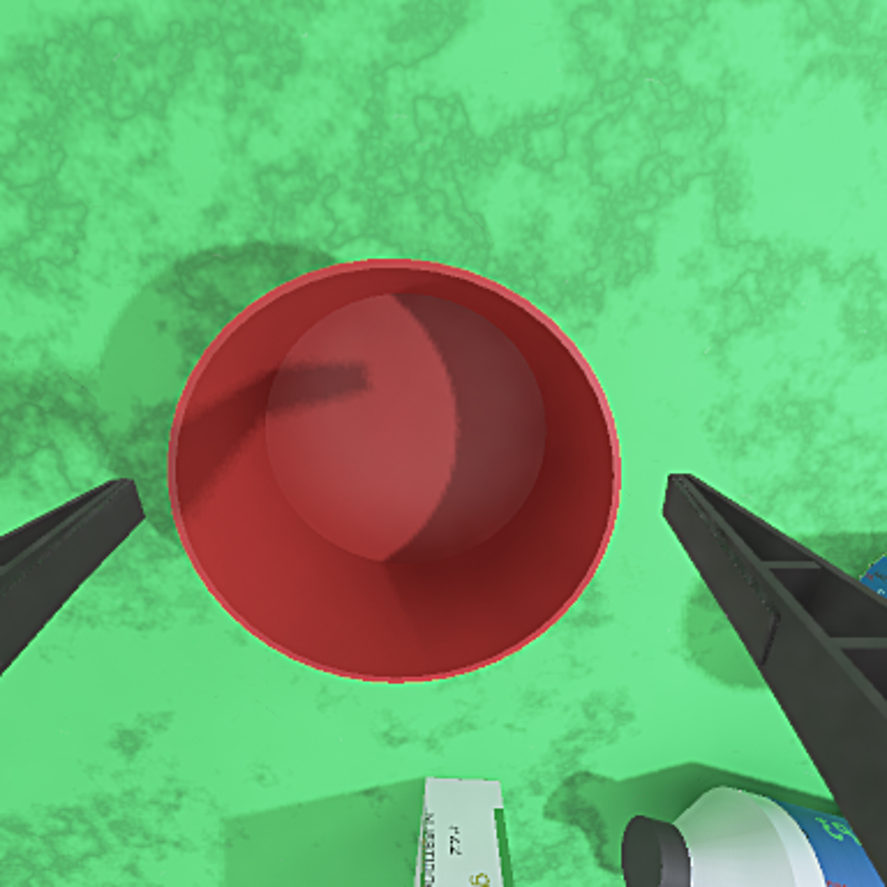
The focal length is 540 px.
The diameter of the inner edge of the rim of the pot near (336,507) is 4.6 inches.
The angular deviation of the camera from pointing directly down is 16 deg.
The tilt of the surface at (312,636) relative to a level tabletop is 84 deg.
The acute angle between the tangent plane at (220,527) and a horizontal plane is 83 deg.
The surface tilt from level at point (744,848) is 78 deg.
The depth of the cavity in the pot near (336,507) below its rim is 2.2 inches.
